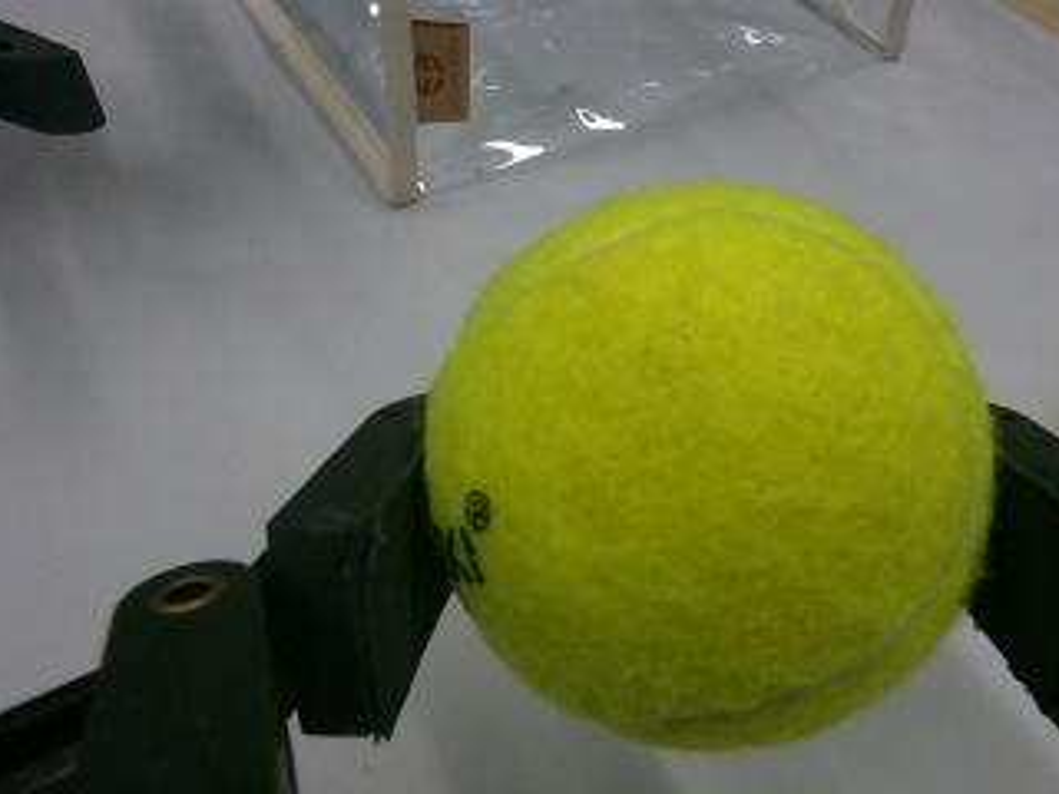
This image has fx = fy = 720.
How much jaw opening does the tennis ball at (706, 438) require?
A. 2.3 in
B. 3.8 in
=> A.
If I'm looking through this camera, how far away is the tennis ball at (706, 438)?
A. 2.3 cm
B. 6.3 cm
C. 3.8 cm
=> B.
